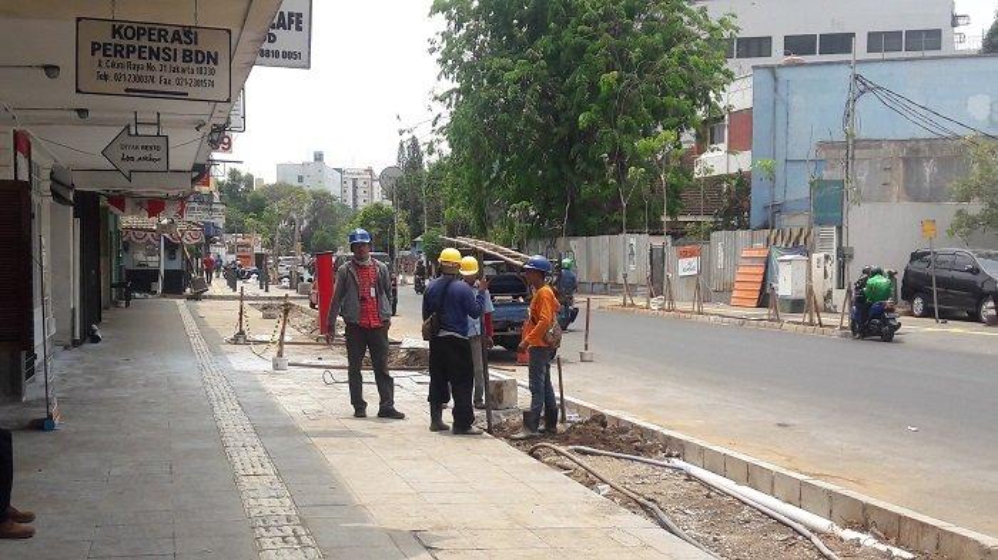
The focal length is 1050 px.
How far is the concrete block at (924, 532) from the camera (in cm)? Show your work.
Endpoints: (900, 525), (942, 537)
Physical span: about 26.3 cm
Span in the image = sqrt((942 - 900)^2 + (537 - 525)^2) = 44 px
Distance from the camera = focal length * physical span / span in the image = 1050 * 26.3 / 44 = 627.6 cm
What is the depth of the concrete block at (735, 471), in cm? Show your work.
Endpoints: (737, 458), (737, 482)
Physical span: about 19.4 cm
Span in the image = 482 - 458 = 24 px
Distance from the camera = focal length * physical span / span in the image = 1050 * 19.4 / 24 = 848.8 cm
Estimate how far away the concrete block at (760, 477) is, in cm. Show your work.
Endpoints: (760, 465), (760, 491)
Physical span: about 20.0 cm
Span in the image = 491 - 465 = 26 px
Distance from the camera = focal length * physical span / span in the image = 1050 * 20.0 / 26 = 807.7 cm
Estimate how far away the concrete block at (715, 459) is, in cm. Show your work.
Endpoints: (714, 448), (714, 473)
Physical span: about 20.4 cm
Span in the image = 473 - 448 = 25 px
Distance from the camera = focal length * physical span / span in the image = 1050 * 20.4 / 25 = 856.8 cm
